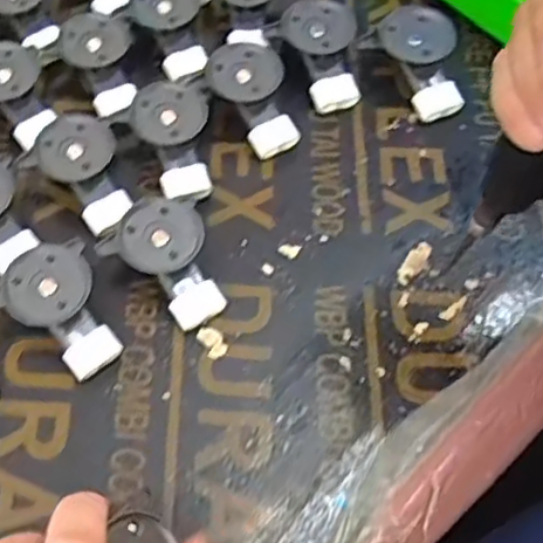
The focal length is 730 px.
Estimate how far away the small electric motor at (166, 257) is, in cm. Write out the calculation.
Edge pixels: (126, 213), (226, 305)
True size ~ 7.1 cm
Apparent size = sqrt((226 - 126)**2 + (305 - 213)**2) = 136 px
Depth = focal length * true size / apparent size = 730 * 7.1 / 136 = 38.1 cm
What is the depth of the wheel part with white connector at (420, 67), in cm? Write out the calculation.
Edge pixels: (386, 14), (464, 106)
True size ~ 7.2 cm
Apparent size = sqrt((464 - 386)**2 + (106 - 14)**2) = 121 px
Depth = focal length * true size / apparent size = 730 * 7.2 / 121 = 43.4 cm
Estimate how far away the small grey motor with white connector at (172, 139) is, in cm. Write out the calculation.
Edge pixels: (167, 81), (172, 198)
True size ~ 6.7 cm
Apparent size = sqrt((172 - 167)**2 + (198 - 81)**2) = 117 px
Depth = focal length * true size / apparent size = 730 * 6.7 / 117 = 41.8 cm
